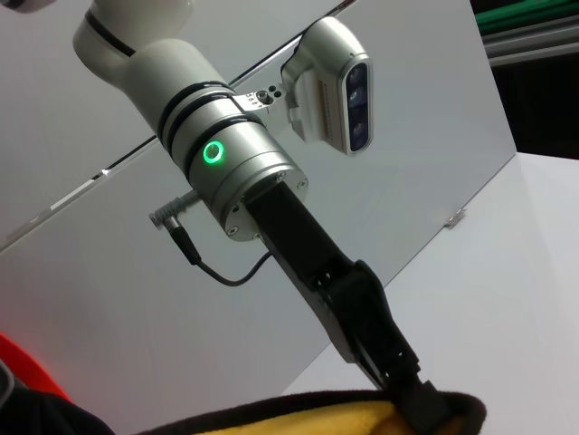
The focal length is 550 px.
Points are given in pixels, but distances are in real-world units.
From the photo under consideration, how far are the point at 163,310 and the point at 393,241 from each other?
14.44 inches

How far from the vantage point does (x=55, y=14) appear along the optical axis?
0.58m

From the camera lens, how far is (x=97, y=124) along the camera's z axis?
608 millimetres

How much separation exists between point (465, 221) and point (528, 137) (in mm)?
1720

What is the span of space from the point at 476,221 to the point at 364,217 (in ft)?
0.66

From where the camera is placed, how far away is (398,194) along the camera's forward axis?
835mm

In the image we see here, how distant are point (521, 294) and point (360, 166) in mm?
278

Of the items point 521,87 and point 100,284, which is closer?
point 100,284

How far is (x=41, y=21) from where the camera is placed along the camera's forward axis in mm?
575

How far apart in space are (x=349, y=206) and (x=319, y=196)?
0.178 feet

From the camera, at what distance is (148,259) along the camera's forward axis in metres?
0.65

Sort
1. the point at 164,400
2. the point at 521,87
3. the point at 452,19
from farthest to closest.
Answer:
the point at 521,87
the point at 452,19
the point at 164,400

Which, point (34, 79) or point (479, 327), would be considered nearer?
point (34, 79)

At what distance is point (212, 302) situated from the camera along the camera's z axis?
0.70 meters

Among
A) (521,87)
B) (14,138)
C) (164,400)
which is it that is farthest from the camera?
(521,87)

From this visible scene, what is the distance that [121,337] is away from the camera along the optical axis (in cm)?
64.8

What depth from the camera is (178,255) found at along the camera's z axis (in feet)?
2.20

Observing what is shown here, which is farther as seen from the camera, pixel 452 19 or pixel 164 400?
pixel 452 19

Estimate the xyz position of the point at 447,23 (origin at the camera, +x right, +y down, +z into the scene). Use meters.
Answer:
(0.221, -0.285, 0.804)

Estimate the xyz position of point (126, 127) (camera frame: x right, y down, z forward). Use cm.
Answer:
(-19.2, -10.4, 62.4)

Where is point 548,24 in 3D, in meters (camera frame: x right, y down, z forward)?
(0.939, -0.723, 2.052)

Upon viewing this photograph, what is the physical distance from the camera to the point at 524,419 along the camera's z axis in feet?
2.00

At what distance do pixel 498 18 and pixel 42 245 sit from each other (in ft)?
7.28
